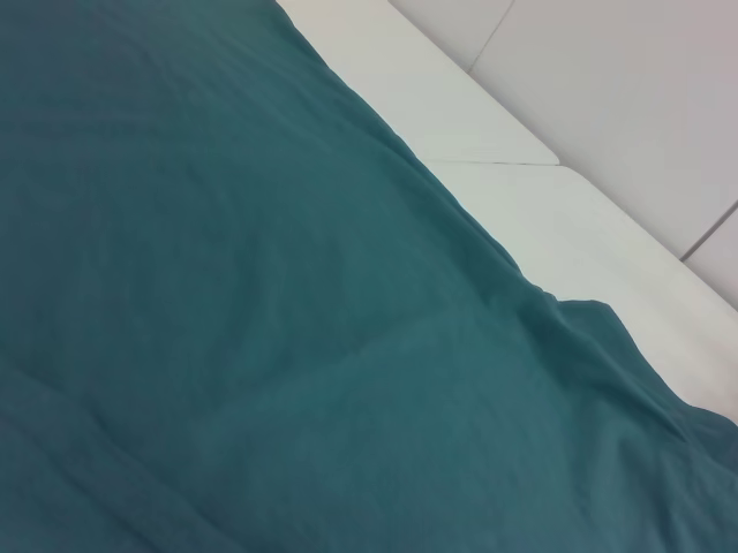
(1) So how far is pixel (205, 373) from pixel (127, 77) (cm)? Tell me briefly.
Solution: Looks like 25.8 cm.
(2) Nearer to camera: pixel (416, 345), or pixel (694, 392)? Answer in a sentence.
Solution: It looks like pixel (416, 345) is nearer.
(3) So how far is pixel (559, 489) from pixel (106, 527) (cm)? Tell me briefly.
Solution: approx 24.2 cm
